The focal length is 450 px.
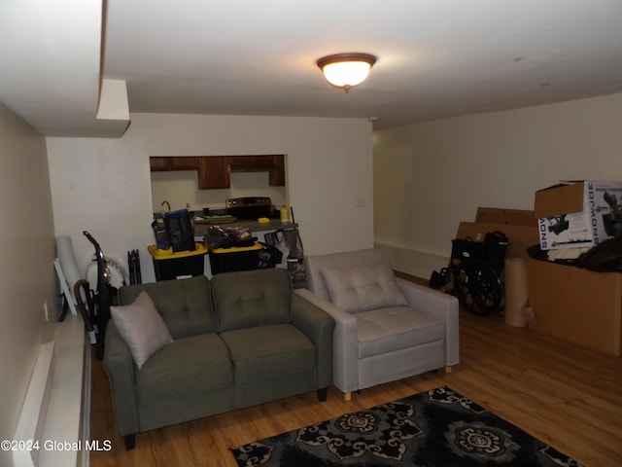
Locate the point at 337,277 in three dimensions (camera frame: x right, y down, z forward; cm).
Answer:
(22, 37, 371)

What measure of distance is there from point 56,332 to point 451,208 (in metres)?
4.96

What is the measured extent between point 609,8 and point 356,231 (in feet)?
13.7

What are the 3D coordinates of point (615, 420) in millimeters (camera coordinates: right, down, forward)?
(1943, 1193, 2857)

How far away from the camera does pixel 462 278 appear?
5.11 m

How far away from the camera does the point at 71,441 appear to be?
221 cm

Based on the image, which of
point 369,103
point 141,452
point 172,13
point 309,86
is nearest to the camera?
point 172,13

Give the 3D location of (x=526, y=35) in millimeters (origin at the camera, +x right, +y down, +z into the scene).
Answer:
(1098, -1009, 2285)

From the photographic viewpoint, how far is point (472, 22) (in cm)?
207

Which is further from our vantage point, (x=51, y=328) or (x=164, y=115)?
(x=164, y=115)

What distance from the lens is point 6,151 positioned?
2.39 meters

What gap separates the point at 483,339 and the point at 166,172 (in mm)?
5021

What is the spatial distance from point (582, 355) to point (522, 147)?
8.04ft

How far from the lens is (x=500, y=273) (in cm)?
486

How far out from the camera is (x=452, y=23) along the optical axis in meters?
2.07

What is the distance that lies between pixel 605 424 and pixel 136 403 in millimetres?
2905

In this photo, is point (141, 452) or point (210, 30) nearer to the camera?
point (210, 30)

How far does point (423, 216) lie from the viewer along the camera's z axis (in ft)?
22.3

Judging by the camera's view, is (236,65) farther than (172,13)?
Yes

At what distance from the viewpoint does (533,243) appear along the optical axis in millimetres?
4840

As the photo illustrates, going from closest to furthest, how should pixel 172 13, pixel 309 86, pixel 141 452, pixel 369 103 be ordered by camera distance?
pixel 172 13, pixel 141 452, pixel 309 86, pixel 369 103

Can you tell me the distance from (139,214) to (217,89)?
1915 millimetres

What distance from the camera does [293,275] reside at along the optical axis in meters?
4.92
